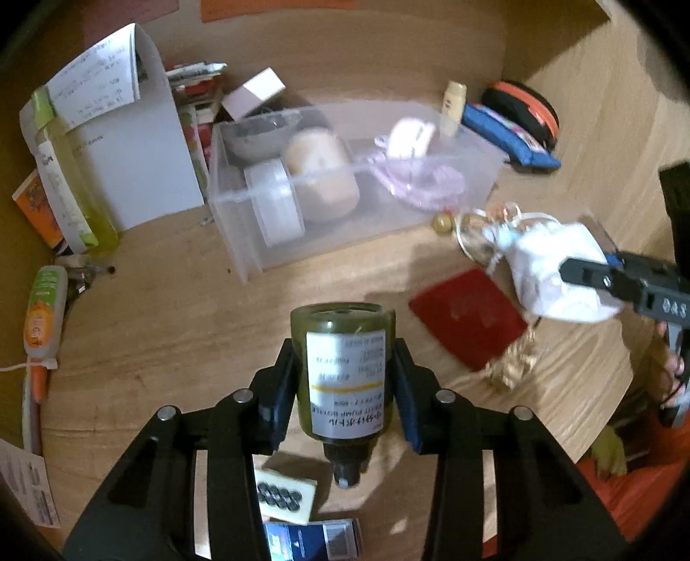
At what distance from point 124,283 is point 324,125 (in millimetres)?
274

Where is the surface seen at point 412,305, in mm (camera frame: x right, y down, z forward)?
(48, 18, 182)

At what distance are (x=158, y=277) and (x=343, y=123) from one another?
0.851 feet

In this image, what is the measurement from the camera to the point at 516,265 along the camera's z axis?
0.546ft

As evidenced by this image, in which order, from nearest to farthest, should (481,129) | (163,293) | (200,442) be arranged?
(200,442)
(163,293)
(481,129)

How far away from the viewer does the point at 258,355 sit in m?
0.158

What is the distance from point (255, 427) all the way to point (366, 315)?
0.052 m

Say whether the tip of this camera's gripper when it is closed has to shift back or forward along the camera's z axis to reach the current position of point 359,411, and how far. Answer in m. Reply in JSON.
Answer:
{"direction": "back", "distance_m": 0.046}

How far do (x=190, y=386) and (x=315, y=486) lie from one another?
0.331 feet

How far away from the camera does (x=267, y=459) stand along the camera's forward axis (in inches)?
4.66

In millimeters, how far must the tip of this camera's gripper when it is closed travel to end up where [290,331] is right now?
53

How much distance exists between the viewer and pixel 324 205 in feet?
0.568

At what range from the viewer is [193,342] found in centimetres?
16.0

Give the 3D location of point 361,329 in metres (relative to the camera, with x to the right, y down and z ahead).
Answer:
(0.005, 0.016, 0.085)

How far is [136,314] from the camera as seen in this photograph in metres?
0.169

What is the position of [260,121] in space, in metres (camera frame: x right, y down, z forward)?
(-0.091, -0.170, 0.238)

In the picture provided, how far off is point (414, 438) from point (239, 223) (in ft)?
0.478

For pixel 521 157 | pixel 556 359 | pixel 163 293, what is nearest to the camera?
pixel 556 359

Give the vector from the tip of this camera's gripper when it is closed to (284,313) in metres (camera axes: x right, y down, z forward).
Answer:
(-0.041, -0.011, 0.047)

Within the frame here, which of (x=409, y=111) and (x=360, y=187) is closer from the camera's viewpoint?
(x=360, y=187)

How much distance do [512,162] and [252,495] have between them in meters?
0.468

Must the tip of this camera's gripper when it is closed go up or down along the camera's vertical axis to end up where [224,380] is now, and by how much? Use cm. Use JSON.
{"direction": "down", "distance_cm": 2.8}

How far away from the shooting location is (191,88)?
0.537 ft

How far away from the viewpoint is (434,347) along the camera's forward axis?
0.537ft

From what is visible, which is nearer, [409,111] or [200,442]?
[200,442]

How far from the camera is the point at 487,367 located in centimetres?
14.3
